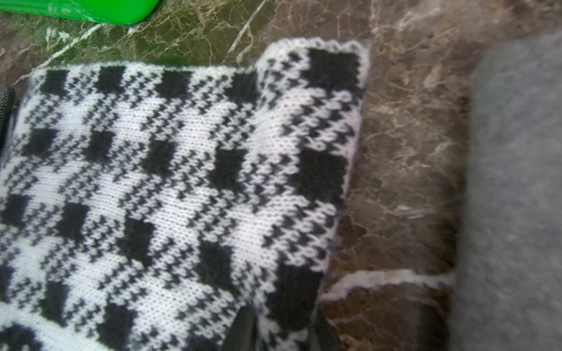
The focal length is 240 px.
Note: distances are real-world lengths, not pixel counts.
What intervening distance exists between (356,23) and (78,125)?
0.176m

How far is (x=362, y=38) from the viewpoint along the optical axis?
143mm

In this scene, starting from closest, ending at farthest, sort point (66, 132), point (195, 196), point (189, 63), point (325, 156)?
point (325, 156) → point (195, 196) → point (66, 132) → point (189, 63)

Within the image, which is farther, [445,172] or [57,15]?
[57,15]

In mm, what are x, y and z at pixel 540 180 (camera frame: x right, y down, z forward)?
(86, 2, 82)

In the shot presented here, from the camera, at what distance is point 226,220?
0.341 ft

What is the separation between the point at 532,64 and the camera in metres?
0.090

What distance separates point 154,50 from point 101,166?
11.2 centimetres

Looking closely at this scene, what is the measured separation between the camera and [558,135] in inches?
3.20

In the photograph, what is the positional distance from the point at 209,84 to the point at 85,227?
3.84 inches

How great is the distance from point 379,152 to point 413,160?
0.053 ft

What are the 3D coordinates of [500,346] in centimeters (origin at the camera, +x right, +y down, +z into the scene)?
(7.1, 5.2, 7.8)

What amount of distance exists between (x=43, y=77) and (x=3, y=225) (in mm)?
99

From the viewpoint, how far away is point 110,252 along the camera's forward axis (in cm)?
11.8

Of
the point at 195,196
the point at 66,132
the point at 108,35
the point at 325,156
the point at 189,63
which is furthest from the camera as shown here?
the point at 108,35

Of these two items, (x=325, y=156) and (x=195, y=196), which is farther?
(x=195, y=196)

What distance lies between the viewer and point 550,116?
0.083m

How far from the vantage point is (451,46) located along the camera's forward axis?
0.127 meters

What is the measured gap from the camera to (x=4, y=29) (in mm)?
289

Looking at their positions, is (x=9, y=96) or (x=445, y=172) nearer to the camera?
(x=445, y=172)

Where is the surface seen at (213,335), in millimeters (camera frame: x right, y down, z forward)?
(-27, 59, 93)

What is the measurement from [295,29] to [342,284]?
146 millimetres

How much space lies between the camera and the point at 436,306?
0.357 ft
